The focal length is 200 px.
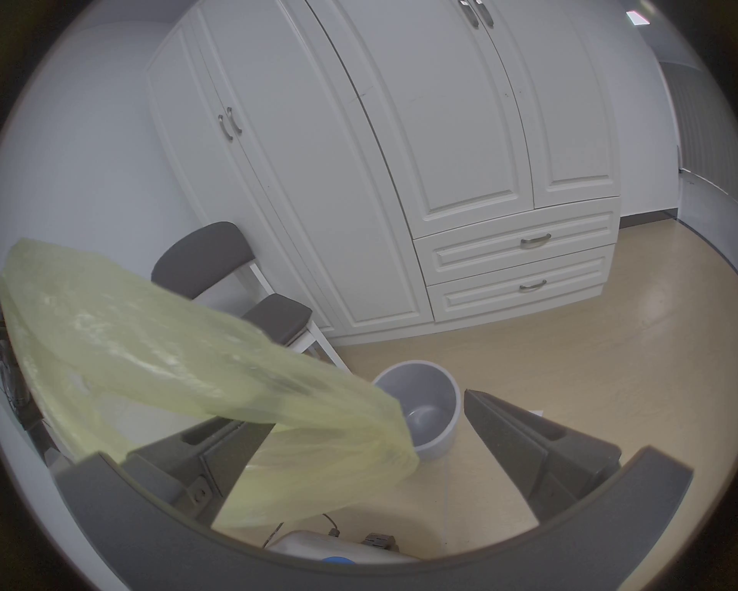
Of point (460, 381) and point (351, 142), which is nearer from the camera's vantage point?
point (351, 142)

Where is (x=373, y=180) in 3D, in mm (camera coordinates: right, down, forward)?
(12, -326, 520)

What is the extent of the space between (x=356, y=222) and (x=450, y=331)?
589 millimetres

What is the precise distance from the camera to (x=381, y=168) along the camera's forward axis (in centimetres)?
49.5

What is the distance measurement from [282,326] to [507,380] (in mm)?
715

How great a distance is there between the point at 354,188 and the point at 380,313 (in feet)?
1.596

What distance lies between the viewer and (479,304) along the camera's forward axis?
27.72 inches

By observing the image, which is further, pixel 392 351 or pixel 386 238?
pixel 392 351

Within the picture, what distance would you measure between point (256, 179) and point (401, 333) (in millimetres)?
829

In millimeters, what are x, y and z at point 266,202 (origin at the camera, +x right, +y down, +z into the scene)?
(-353, -321, 601)

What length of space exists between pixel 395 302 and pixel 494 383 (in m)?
0.460

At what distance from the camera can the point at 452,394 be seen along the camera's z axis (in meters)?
0.414

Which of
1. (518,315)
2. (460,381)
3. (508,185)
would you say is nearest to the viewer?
(508,185)

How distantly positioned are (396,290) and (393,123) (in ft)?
1.752

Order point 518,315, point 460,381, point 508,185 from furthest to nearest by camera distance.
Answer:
point 518,315
point 460,381
point 508,185

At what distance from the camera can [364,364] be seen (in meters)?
0.863

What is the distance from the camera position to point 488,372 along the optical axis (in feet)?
1.986

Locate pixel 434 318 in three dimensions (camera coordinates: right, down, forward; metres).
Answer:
(0.265, 0.091, 0.785)

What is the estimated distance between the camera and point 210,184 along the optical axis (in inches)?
22.56

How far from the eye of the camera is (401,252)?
0.642m

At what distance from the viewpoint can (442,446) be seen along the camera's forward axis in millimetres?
374

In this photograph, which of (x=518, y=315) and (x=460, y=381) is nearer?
(x=460, y=381)

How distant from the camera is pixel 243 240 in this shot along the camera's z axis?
0.672 m
